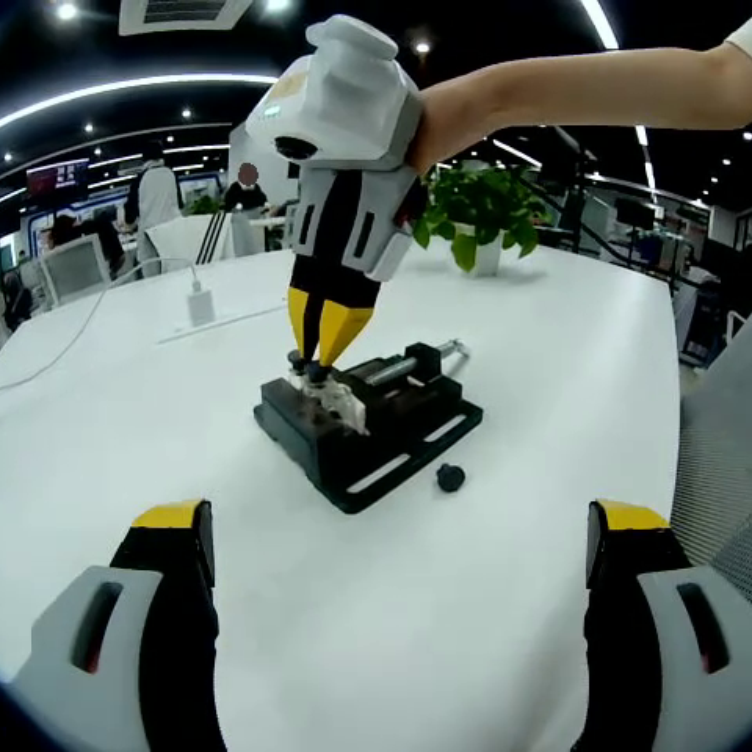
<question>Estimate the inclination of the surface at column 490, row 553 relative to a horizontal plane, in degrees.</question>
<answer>0</answer>
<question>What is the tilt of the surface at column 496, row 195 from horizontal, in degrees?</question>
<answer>69</answer>
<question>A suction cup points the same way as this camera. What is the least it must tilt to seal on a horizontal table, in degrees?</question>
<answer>60</answer>
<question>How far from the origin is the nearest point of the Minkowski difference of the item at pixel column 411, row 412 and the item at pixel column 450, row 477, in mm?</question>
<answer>17</answer>
